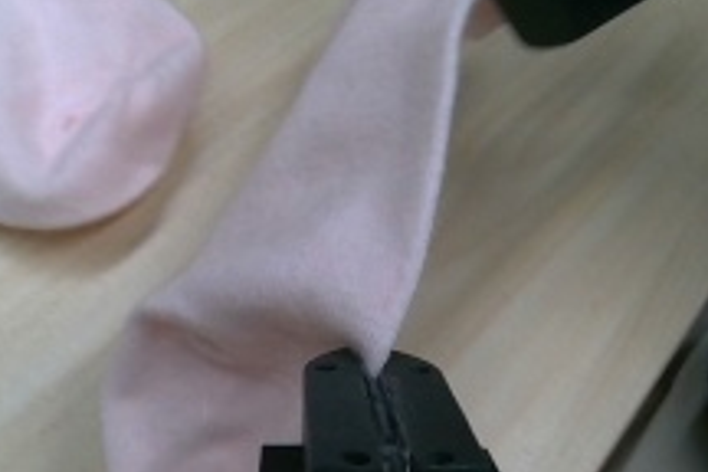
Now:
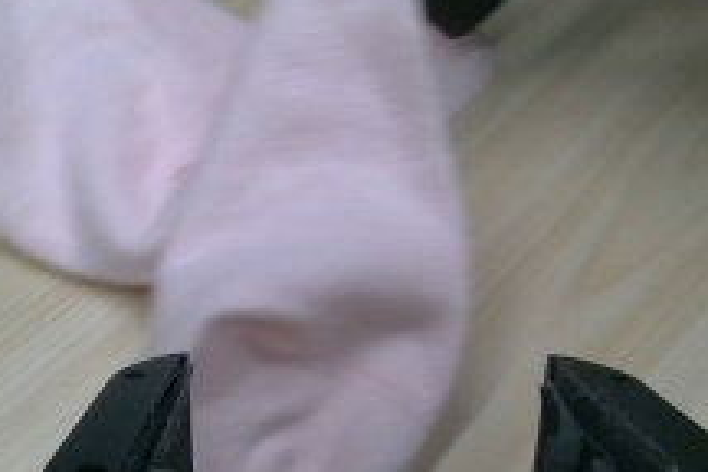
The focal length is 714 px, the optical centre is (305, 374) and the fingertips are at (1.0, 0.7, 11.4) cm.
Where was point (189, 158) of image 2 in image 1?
[79, 109]
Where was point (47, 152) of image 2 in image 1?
out of view
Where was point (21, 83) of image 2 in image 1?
out of view
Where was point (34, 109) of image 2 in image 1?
out of view
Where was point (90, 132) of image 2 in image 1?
out of view
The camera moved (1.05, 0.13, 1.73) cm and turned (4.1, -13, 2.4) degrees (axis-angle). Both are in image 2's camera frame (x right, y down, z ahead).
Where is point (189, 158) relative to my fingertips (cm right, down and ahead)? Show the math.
Match in image 1: (79, 109)
Lens distortion: small
With the camera's turn undone = (79, 109) rotated by (-4.1, 13, -2.4) degrees = (242, 182)
Parallax in x = 242 - 189 = 53 px
Pixels from centre = 242 - 305 = -63 px
Depth = (focal length · move right - pixels from centre · move ahead) / parallax = (714 · 1.05 - (-63) · 1.73) / 53 = (749.7 - (-108.99)) / 53 = 858.69 / 53 = 16.2 cm
Right of the camera = (x - centre x) · depth / focal length = (189 - 305) · 16.2 / 714 = -2.6 cm
Down from the camera = (y - centre y) · depth / focal length = (158 - 374) · 16.2 / 714 = -4.9 cm
Offset = (right, down, depth) - fingertips = (-2.6, -4.9, 16.2) - (1.0, 0.7, 11.4) = (-3.6, -5.6, 4.8) cm
Between the fingers? no
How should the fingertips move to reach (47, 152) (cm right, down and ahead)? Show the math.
Match in image 1: out of view, so can't triangulate
Depth ≈ 16.6 cm
Right of the camera = (x - centre x) · depth / focal length = (47 - 305) · 16.6 / 714 = -6.0 cm
Down from the camera = (y - centre y) · depth / focal length = (152 - 374) · 16.6 / 714 = -5.2 cm
Offset = (right, down, depth) - fingertips = (-6.0, -5.2, 16.6) - (1.0, 0.7, 11.4) = (-7.0, -5.9, 5.2) cm
Between the fingers? no
